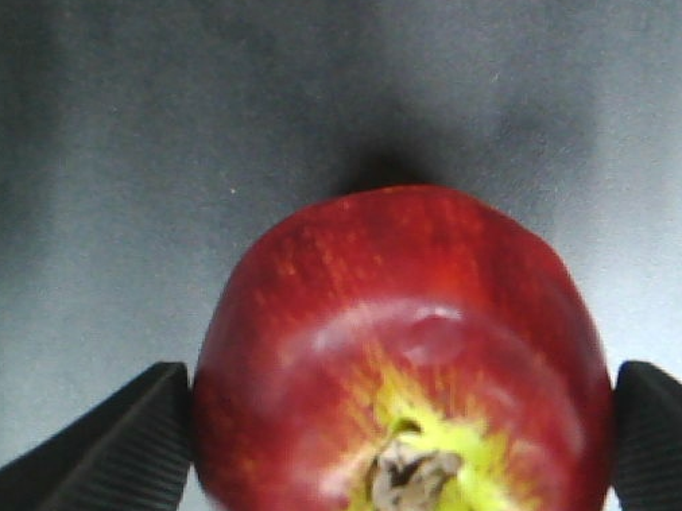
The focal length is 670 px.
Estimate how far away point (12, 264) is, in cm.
16.6
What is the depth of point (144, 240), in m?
0.166
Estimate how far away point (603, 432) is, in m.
0.106
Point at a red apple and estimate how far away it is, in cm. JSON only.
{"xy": [405, 410], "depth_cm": 9.9}
